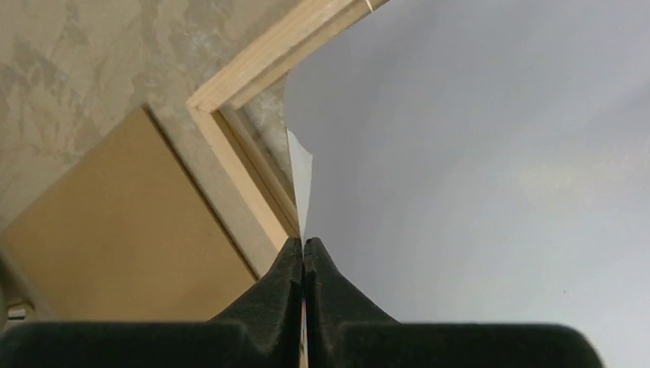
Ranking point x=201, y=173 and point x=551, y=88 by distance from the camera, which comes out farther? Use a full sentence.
Between point x=201, y=173 and point x=551, y=88, the one lying at greater depth is point x=201, y=173.
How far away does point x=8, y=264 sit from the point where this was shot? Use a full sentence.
Point x=8, y=264 appears at a camera distance of 46.8 centimeters.
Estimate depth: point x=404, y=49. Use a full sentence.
Seen from the camera, point x=404, y=49 lies at a depth of 20.9 centimeters.
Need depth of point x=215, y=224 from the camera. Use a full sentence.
Point x=215, y=224 sits 30.3 centimeters from the camera.
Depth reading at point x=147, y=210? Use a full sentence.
Relative to the camera, point x=147, y=210 sits at a depth of 32.8 centimeters.
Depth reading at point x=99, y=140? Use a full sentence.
Point x=99, y=140 lies at roughly 32.4 centimeters from the camera.
